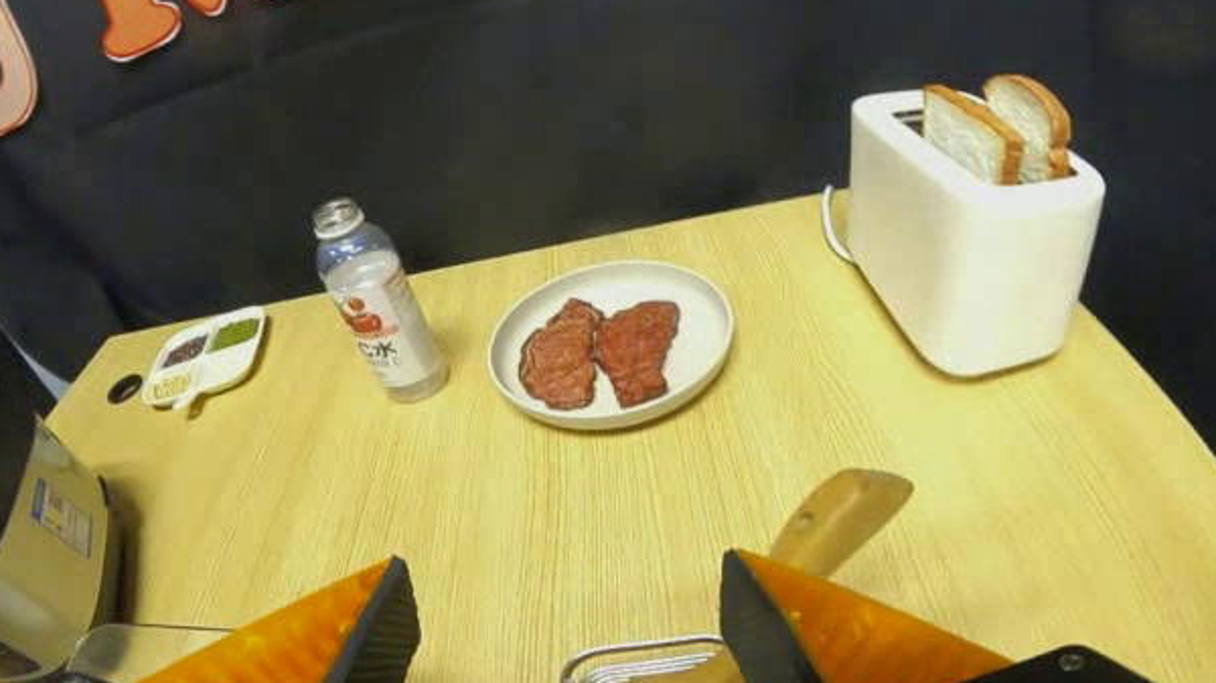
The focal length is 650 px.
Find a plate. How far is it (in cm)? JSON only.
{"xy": [613, 284], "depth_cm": 60.9}
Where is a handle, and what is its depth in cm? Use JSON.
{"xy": [846, 507], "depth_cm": 16.3}
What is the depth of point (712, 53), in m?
0.638
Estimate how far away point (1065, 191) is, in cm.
29.9
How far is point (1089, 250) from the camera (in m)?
0.317
